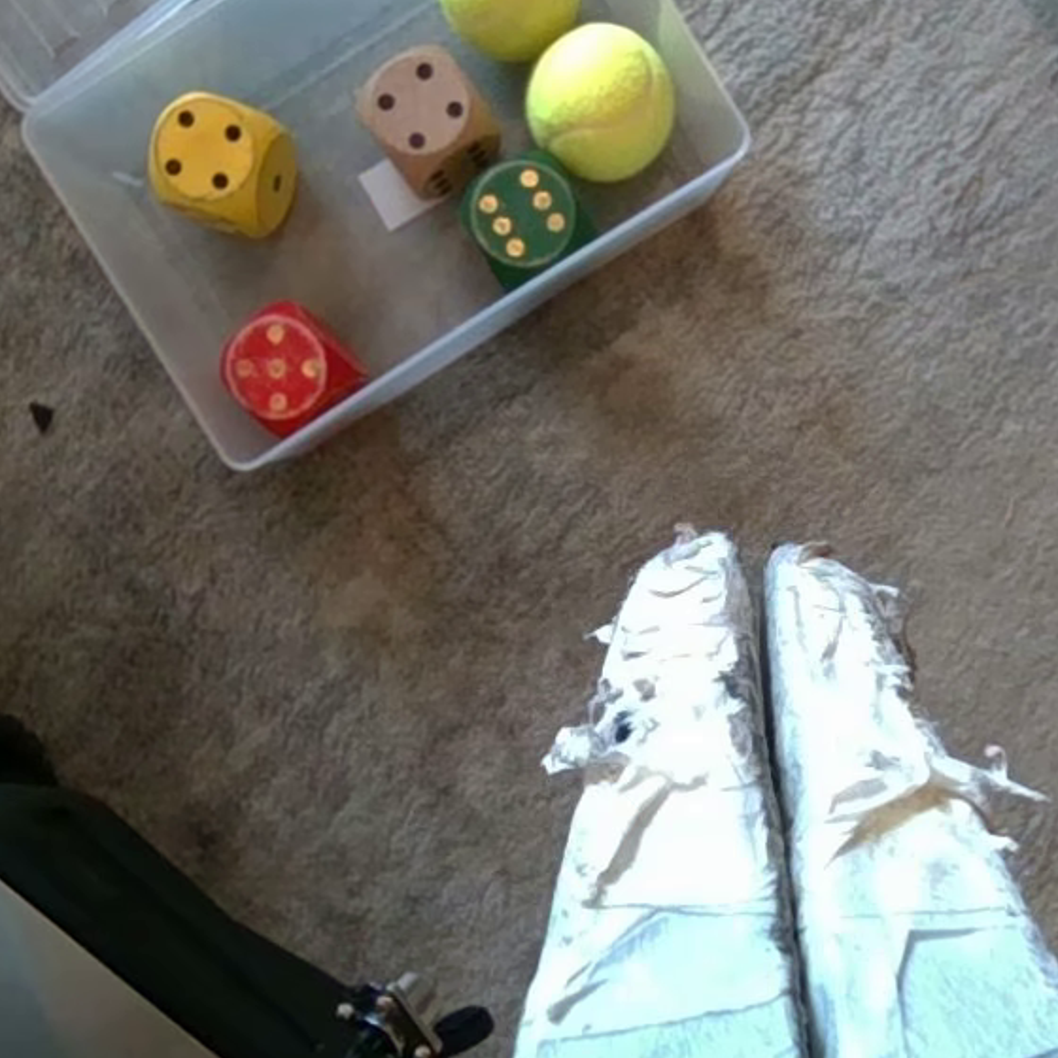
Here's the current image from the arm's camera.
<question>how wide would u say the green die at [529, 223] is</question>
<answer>4.9 centimetres</answer>
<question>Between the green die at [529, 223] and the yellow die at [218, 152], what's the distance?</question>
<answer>14.2 centimetres</answer>
